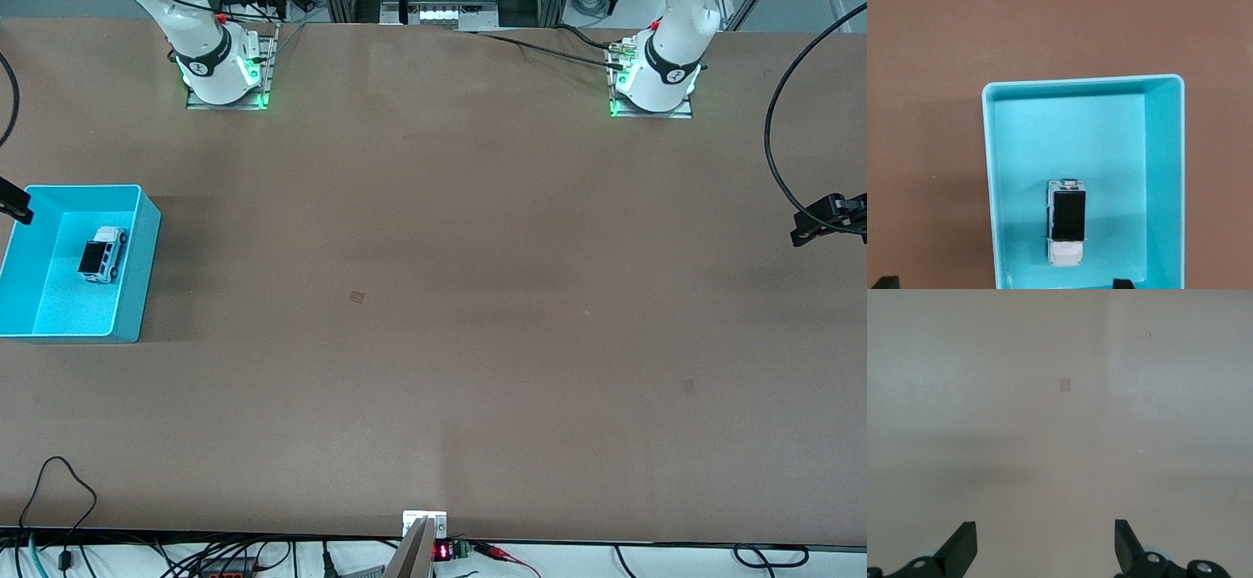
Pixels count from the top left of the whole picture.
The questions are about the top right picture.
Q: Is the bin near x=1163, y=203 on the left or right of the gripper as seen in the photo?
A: That's right.
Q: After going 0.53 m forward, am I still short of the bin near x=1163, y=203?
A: no
